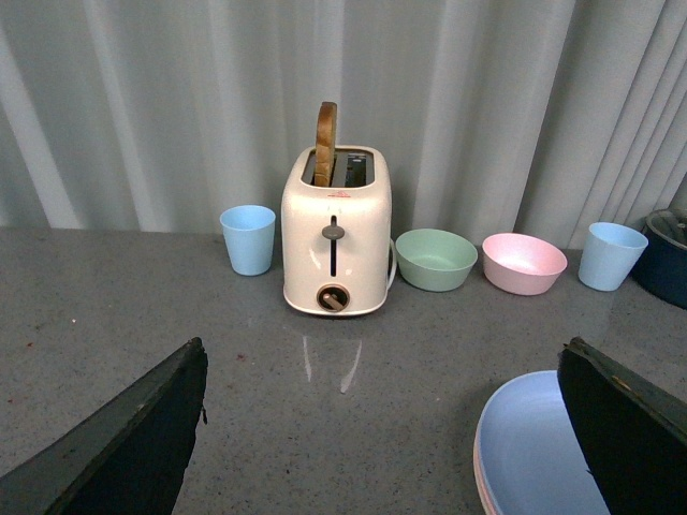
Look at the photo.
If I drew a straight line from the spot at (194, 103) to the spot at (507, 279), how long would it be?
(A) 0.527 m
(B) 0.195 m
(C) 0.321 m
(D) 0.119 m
A
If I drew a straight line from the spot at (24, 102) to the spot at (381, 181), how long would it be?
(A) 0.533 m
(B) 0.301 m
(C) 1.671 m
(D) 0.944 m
A
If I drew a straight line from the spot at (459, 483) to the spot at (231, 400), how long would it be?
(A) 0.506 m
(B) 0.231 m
B
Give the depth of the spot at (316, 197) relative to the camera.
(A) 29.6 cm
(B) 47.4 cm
B
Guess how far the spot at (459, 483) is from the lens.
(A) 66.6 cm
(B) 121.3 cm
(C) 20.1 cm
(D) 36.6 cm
D
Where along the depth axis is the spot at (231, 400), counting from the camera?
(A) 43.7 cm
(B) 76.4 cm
A
